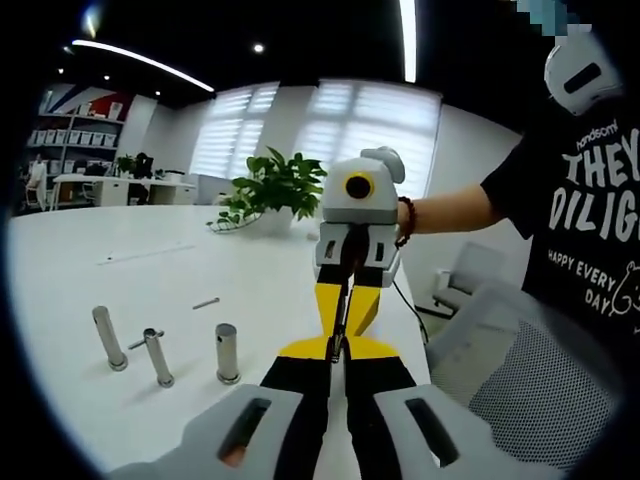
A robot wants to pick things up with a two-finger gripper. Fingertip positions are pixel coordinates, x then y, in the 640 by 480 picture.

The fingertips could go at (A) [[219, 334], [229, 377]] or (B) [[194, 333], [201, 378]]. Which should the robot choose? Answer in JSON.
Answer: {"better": "A", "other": "misses"}

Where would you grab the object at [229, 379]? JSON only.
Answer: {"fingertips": [[205, 352], [247, 355]]}

